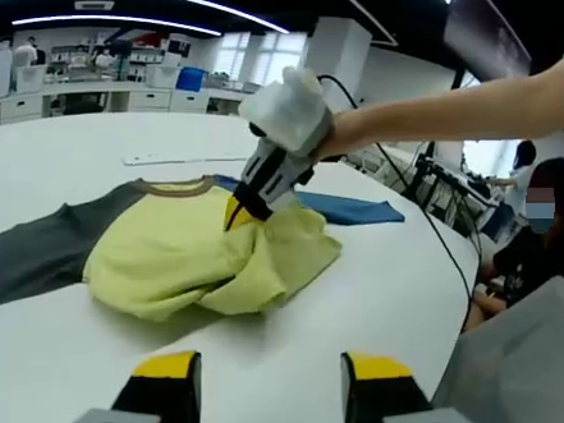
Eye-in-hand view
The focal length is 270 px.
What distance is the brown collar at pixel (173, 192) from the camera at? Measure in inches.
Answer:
Estimated at 15.5 inches.
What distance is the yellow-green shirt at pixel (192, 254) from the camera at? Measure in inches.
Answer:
Estimated at 10.2 inches.
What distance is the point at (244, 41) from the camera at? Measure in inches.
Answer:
Estimated at 232.9 inches.
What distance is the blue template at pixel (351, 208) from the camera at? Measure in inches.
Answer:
Estimated at 21.7 inches.
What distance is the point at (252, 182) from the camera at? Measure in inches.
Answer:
Estimated at 11.9 inches.
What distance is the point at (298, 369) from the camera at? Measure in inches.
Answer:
Estimated at 7.8 inches.
